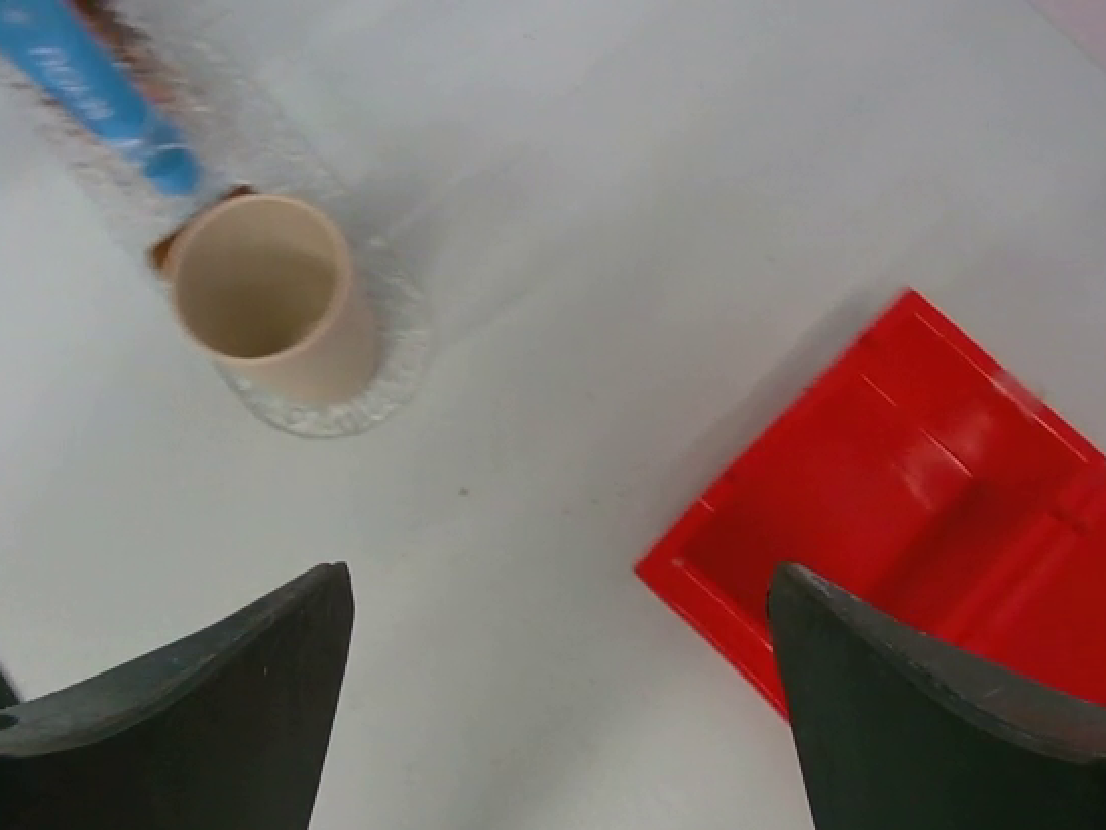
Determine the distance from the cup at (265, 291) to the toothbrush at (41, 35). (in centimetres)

approx. 13.3 centimetres

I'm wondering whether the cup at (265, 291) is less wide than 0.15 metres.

yes

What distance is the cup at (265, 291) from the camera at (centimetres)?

approx. 39.3 centimetres

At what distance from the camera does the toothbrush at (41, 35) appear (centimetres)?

approx. 32.9 centimetres

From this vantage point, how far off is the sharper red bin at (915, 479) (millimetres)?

approx. 422 millimetres

